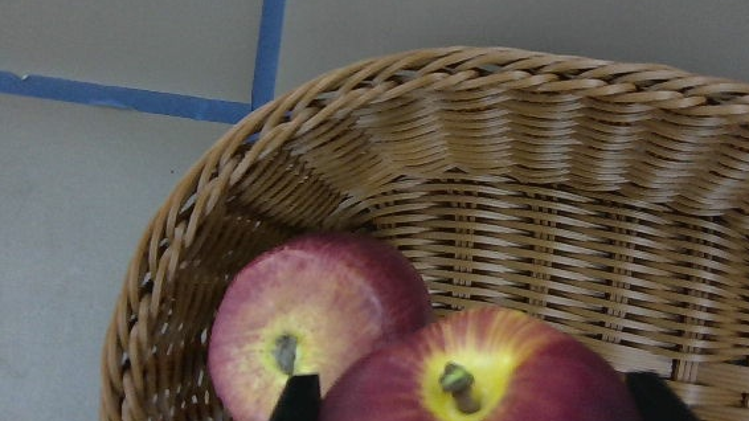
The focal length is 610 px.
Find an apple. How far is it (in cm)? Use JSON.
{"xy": [327, 297], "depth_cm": 19.4}
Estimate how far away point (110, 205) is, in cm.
27.1
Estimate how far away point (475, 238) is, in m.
0.251
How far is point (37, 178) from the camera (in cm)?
27.1
